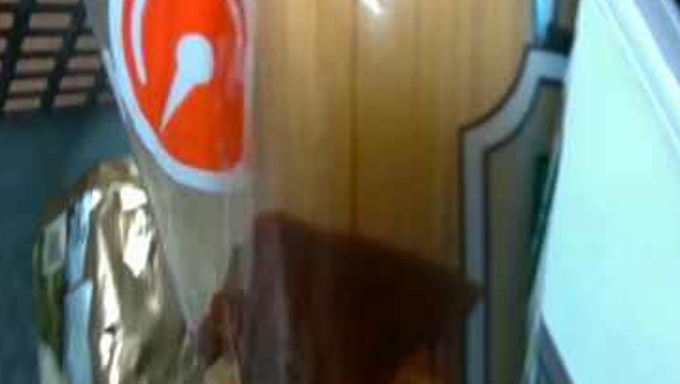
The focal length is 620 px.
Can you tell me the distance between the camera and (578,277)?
0.448 metres

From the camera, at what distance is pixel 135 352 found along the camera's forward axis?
34.9 cm

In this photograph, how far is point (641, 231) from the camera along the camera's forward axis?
43.4 centimetres

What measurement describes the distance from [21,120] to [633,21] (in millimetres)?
444

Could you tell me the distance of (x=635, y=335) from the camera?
0.437 m

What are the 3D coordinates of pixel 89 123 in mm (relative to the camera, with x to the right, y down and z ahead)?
(-199, -54, 498)

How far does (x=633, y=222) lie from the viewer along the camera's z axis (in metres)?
0.435

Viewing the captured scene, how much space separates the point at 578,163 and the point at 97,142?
37.4cm

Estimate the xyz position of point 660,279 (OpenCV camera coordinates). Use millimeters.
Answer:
(231, 63, 430)

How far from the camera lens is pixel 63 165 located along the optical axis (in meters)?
0.479

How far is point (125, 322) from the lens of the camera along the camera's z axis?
35.2cm

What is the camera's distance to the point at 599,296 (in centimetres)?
44.4

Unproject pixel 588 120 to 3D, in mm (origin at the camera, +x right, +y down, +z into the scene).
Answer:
(180, -52, 442)

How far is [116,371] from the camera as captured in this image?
0.349 m
